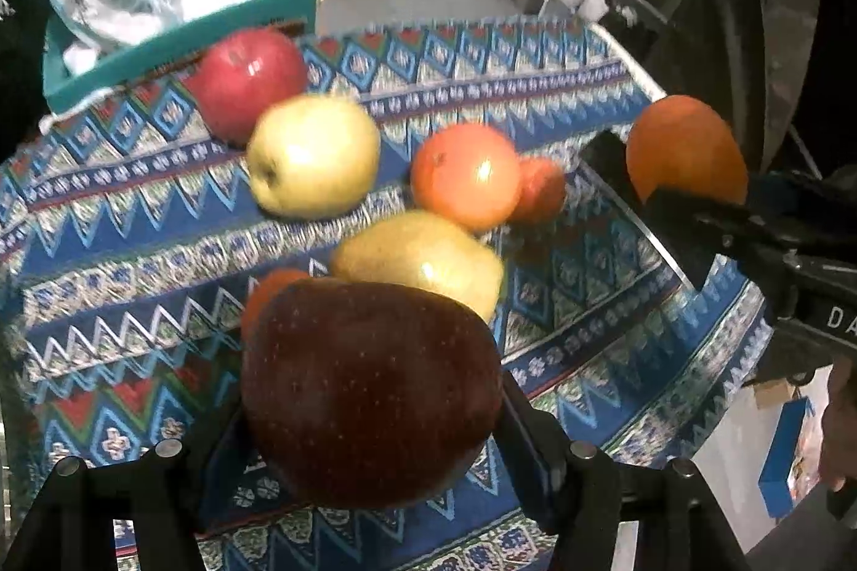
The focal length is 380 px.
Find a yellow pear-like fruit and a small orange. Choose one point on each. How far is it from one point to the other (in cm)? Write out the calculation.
Yellow pear-like fruit: pixel (412, 248), depth ≈ 15.5 cm
Small orange: pixel (466, 170), depth ≈ 18.8 cm
Offset in the image plane ≈ 5.4 cm
Depth offset = 18.8 − 15.5 = 3.3 cm
Straight-line distance = √(offset in the image plane² + depth offset²) = √(5.4² + 3.3²) = 6.3 cm
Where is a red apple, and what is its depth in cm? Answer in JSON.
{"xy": [251, 71], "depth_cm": 18.4}
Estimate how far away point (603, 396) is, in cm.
18.7
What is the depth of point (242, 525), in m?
0.143
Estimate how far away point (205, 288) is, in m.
0.192
